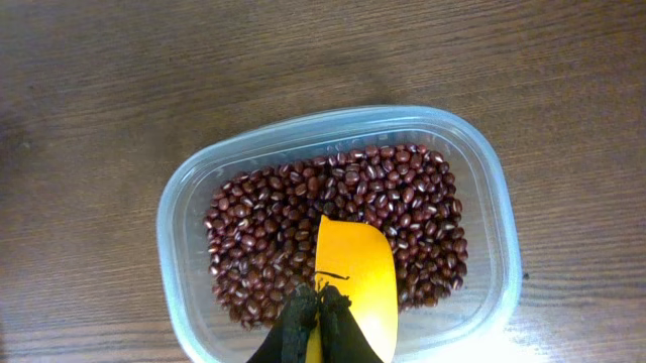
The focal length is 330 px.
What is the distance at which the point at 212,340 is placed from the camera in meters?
0.158

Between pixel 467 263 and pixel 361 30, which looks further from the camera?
pixel 361 30

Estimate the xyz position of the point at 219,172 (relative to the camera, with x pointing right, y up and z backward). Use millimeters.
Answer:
(-50, 4, -164)

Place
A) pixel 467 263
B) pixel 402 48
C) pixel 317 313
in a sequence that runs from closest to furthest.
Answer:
pixel 317 313, pixel 467 263, pixel 402 48

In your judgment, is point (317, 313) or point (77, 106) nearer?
point (317, 313)

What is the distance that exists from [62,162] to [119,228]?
0.214 ft

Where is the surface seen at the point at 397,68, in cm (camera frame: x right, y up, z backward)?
(5.2, 7.6, -21.9)

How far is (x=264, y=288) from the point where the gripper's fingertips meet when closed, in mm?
92

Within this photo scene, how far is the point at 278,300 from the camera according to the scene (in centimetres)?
17.8

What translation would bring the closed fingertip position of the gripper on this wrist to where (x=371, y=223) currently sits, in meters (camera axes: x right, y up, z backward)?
(0.028, 0.012, -0.082)

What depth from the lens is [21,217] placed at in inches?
9.31

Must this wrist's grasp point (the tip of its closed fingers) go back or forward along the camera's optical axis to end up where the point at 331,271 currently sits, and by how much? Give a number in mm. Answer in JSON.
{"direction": "forward", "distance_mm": 20}

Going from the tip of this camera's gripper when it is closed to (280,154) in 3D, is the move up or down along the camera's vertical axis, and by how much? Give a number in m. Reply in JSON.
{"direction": "up", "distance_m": 0.048}

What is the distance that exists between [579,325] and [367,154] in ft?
0.583

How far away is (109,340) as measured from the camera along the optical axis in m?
0.229

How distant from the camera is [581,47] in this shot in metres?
0.212

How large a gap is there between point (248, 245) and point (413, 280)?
90mm

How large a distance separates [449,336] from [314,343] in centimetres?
10.8

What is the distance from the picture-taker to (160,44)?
0.232 metres

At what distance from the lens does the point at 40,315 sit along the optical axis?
0.234 metres

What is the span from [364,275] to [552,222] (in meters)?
0.164

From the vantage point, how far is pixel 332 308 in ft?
0.250

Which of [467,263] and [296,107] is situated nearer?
[467,263]

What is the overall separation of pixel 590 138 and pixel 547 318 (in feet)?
0.390

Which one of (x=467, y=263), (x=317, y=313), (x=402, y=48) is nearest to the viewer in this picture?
(x=317, y=313)

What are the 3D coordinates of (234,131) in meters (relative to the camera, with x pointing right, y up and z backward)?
(-0.059, 0.034, -0.226)

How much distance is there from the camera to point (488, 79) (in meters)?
0.215
